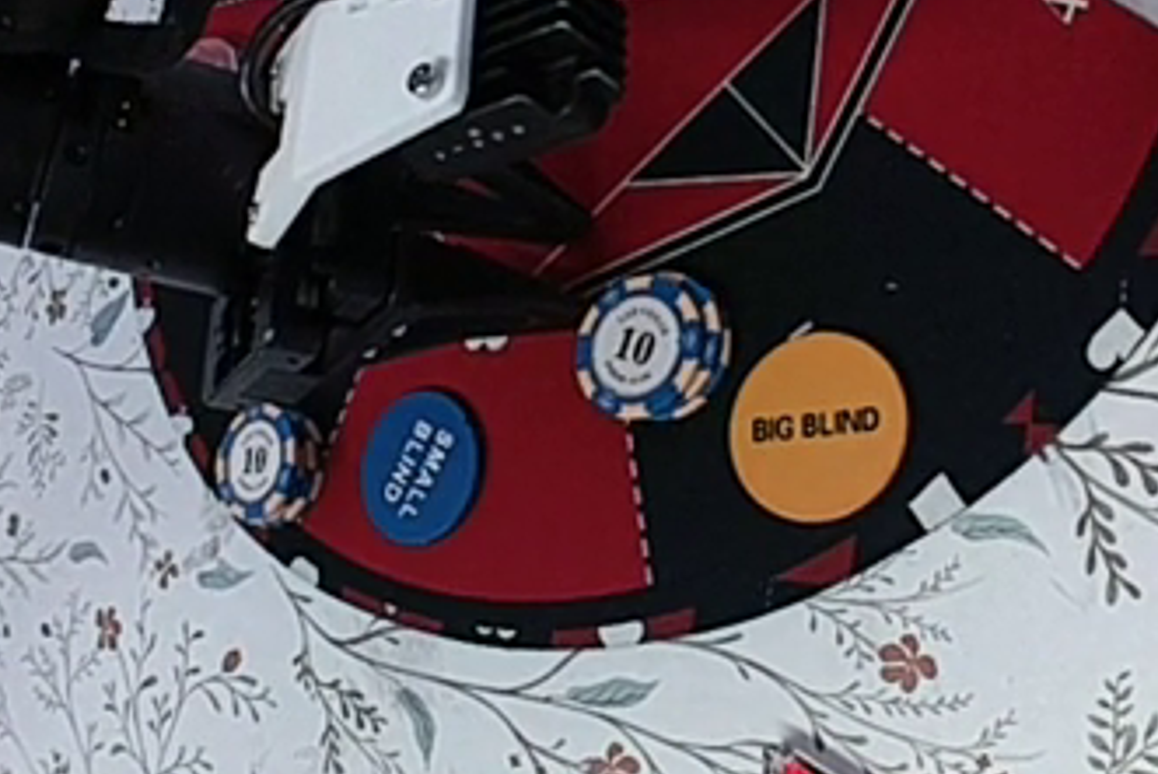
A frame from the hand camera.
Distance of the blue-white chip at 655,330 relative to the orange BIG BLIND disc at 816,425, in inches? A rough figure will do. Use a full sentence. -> The estimated distance from the blue-white chip at 655,330 to the orange BIG BLIND disc at 816,425 is 2 inches.
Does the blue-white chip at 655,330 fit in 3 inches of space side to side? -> Yep.
